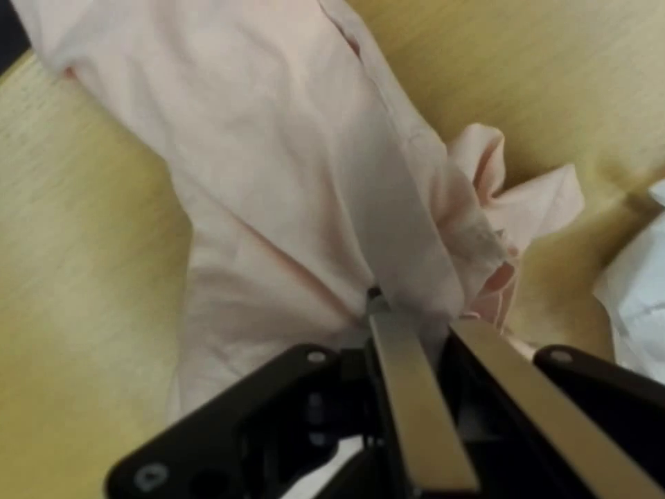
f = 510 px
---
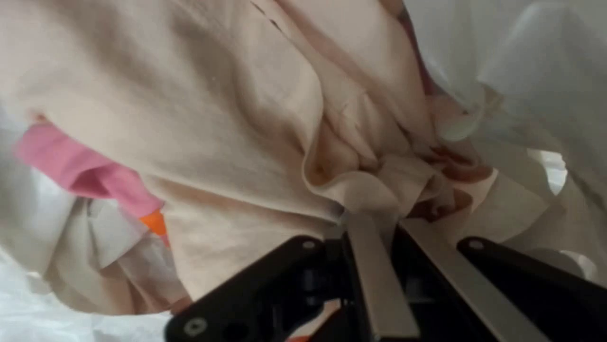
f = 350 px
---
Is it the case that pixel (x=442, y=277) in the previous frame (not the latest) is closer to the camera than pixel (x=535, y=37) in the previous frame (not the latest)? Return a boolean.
true

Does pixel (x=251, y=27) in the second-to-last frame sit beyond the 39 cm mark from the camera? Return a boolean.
false

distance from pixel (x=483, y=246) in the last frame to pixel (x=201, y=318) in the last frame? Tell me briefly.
Roughly 9.4 cm.

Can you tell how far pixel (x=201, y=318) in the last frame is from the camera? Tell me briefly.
Somewhere near 8.3 cm.

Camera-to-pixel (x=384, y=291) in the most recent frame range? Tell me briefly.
It's 8.8 cm away.

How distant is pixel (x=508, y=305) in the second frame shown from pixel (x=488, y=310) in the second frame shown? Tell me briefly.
Roughly 0.7 cm.

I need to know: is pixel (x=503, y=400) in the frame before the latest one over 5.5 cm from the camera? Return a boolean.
true

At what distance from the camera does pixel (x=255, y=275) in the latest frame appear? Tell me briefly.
10.0 cm or so.

